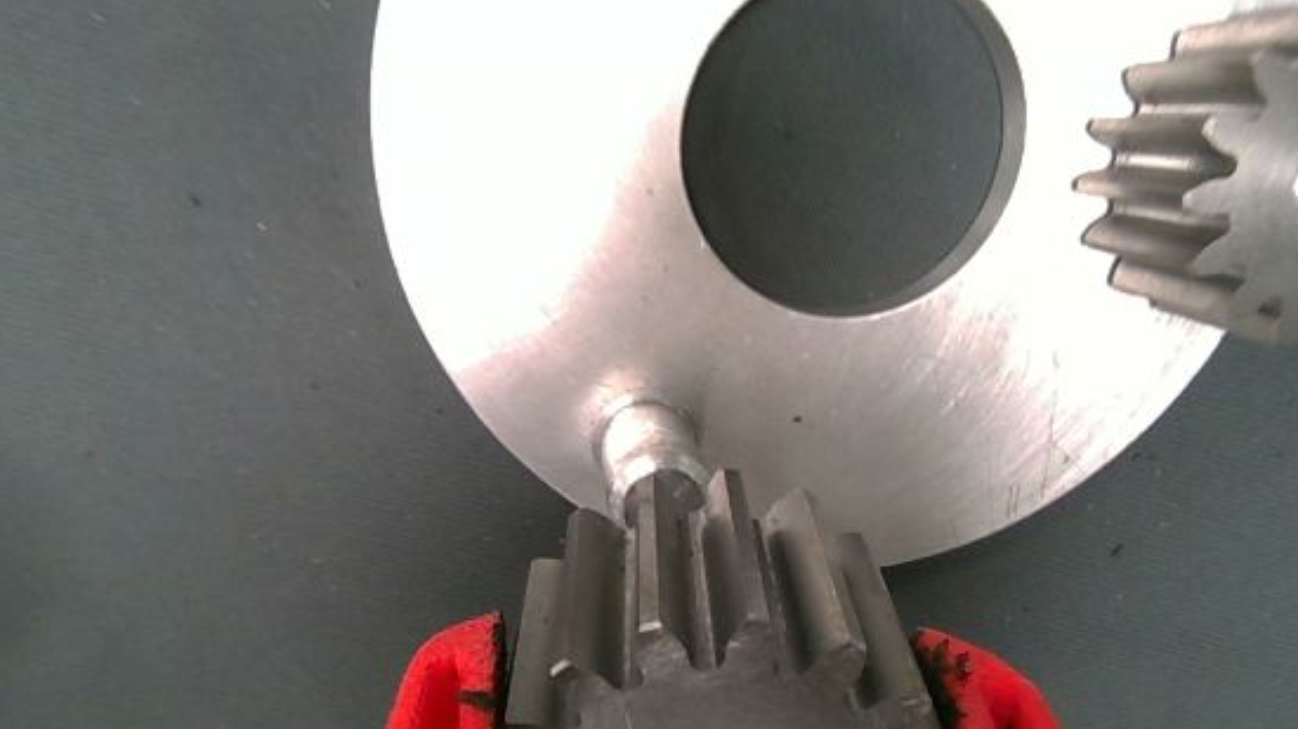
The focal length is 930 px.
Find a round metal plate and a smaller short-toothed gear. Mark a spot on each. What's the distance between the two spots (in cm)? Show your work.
Round metal plate: at (546, 24), depth ≈ 12.7 cm
Smaller short-toothed gear: at (1228, 178), depth ≈ 11.2 cm
Difference across the image ≈ 8.8 cm
Depth difference = 12.7 - 11.2 = 1.5 cm
Distance = √(difference across the image² + depth difference²) = √(8.8² + 1.5²) = 8.9 cm
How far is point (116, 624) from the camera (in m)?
0.16
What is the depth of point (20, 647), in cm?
16.2
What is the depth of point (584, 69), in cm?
12.9
